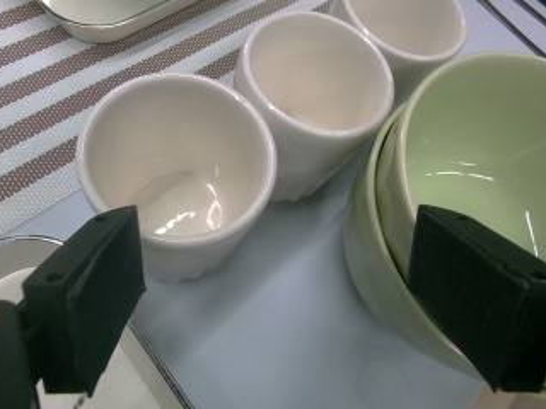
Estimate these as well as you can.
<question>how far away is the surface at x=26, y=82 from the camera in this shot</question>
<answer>18.2cm</answer>
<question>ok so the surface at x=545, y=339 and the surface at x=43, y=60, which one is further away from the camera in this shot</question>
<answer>the surface at x=43, y=60</answer>
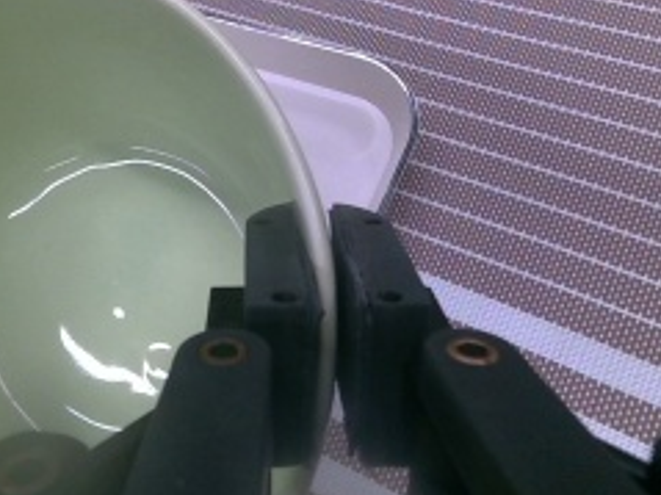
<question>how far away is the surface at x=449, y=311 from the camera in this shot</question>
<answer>20.5cm</answer>
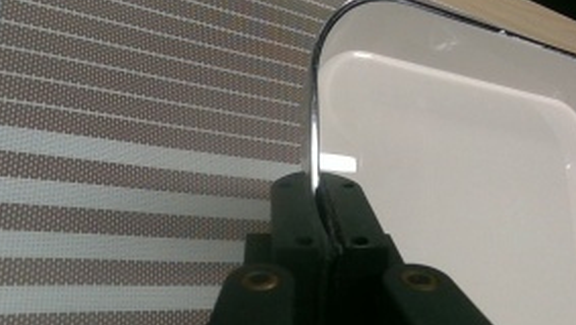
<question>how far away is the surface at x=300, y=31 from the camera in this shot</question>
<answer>28.4cm</answer>
